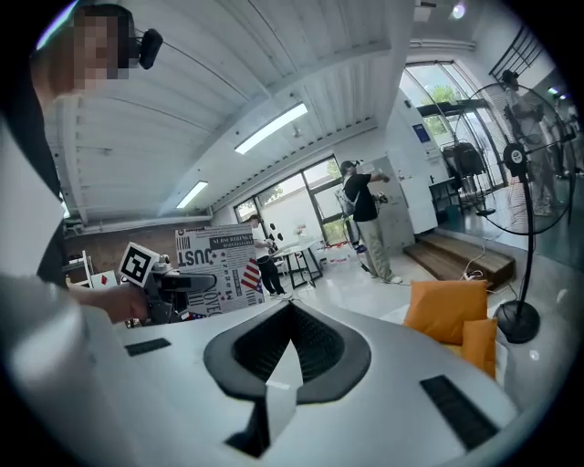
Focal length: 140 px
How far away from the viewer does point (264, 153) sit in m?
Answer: Depth: 2.90 m.
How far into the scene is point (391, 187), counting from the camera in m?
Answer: Close to 2.25 m.
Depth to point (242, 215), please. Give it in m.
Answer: Approximately 4.63 m.
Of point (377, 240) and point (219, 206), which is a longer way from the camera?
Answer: I'd go with point (219, 206).
